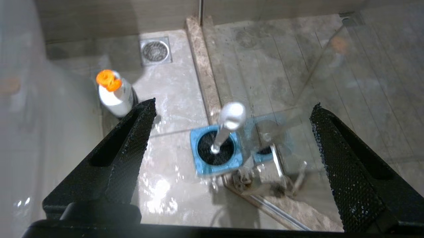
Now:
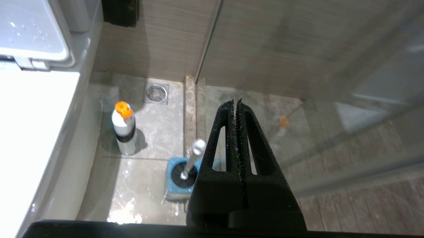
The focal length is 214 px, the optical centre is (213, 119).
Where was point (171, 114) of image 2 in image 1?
[180, 73]
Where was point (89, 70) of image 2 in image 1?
[26, 30]
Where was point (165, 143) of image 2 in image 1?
[182, 110]
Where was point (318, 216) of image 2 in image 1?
[387, 157]
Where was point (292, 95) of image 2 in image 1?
[328, 12]
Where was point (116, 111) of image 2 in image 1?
[100, 85]
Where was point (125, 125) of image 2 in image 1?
[119, 102]
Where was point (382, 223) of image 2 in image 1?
out of view
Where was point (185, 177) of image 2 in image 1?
[217, 151]
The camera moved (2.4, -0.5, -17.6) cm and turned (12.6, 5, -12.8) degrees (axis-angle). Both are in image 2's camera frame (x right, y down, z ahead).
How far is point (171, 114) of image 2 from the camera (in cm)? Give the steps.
Match in image 1: (180, 73)
Lens distortion: small
Without the rotation = (180, 73) rotated by (-12.6, -5, 12.8) degrees = (168, 112)
Shift in x = 168 - 171 = -3 px, too small to triangulate
Depth ~ 87.8 cm
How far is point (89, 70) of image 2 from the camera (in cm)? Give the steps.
Match in image 1: (26, 30)
Lens distortion: small
Without the rotation = (26, 30) rotated by (-12.6, -5, 12.8) degrees = (29, 37)
Shift in x = 29 - 89 = -60 px
Pixels from centre = 29 - 213 = -184 px
Depth = (focal length * move right - pixels from centre * move ahead) / shift = (214 * 2.4 - (-184) * (-17.6)) / (-60) = (513.6 - 3238.4) / (-60) = -2724.8 / (-60) = 45.4 cm
